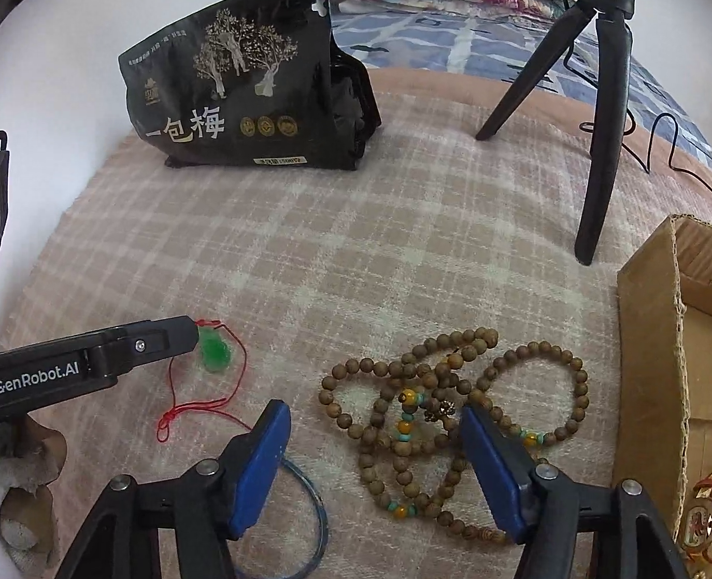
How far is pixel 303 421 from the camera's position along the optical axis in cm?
13.7

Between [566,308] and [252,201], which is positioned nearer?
[566,308]

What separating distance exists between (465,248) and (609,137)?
0.376 ft

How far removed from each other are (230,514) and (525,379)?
13.4 centimetres

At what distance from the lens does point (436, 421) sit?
0.126 metres

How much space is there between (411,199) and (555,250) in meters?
0.097

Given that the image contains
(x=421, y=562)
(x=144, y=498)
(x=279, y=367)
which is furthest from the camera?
(x=279, y=367)

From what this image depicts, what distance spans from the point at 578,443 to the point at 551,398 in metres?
0.027

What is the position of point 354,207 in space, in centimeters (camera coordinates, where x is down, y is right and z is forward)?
(-5.3, -0.1, 20.2)

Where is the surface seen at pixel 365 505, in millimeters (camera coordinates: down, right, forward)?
(92, 3, 114)

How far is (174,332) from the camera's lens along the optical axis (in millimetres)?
139

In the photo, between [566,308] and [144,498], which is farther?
[566,308]

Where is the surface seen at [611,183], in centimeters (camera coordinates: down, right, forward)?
(-6.8, 14.9, 13.7)

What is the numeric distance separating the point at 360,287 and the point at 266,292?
5.4cm

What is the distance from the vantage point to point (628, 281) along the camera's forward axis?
0.128 meters

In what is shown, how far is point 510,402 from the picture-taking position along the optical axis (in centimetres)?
12.7

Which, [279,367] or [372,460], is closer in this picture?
[372,460]

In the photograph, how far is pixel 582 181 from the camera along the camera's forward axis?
0.197 metres

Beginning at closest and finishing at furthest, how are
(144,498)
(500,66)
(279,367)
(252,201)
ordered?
(144,498)
(279,367)
(252,201)
(500,66)

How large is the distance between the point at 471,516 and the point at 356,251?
150 mm

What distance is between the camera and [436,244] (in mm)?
178

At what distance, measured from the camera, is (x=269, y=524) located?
113 mm

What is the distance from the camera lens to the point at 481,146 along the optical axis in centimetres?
22.4
